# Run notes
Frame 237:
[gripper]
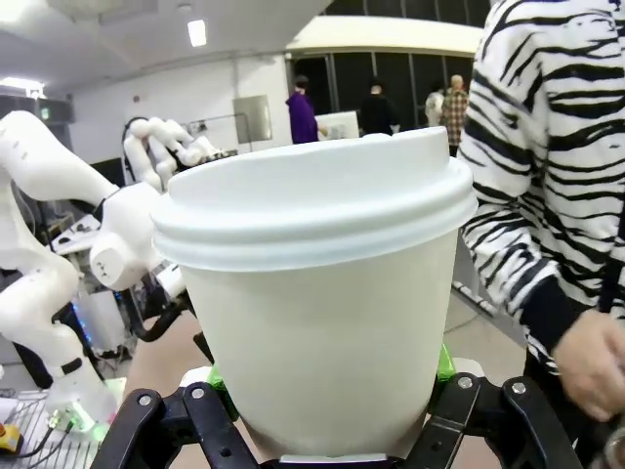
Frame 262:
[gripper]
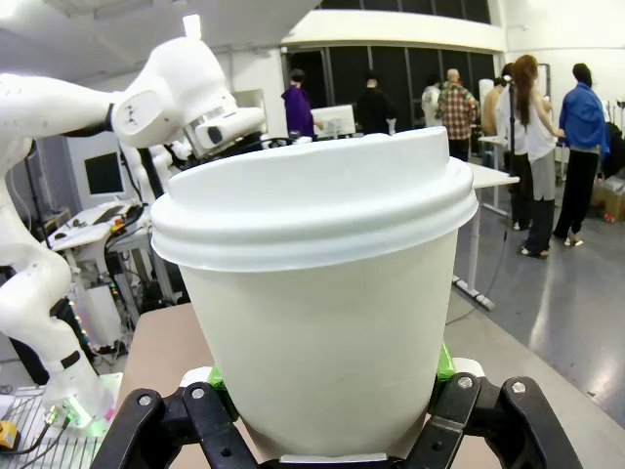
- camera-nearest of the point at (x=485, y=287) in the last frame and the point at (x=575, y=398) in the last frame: point at (x=575, y=398) in the last frame
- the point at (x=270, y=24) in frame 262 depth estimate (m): 4.35
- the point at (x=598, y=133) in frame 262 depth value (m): 2.26
